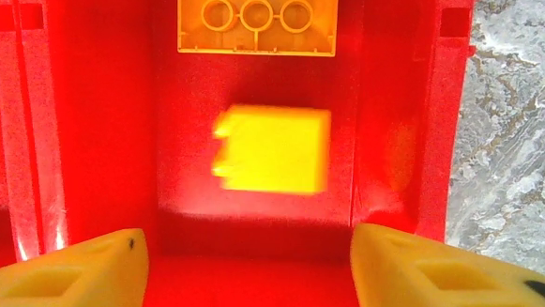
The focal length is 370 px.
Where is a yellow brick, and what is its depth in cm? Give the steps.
Location: (272, 149)
Opposite edges: (220, 146), (327, 153)
Span in pixels = sqrt((327 - 220)^2 + (153 - 146)^2) = 107 px
True span ≈ 4.4 cm
Depth = focal length * true span / span in pixels = 370 * 4.4 / 107 = 15.2 cm
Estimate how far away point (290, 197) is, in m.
0.18
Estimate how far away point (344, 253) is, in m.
0.18
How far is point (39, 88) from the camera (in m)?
0.10
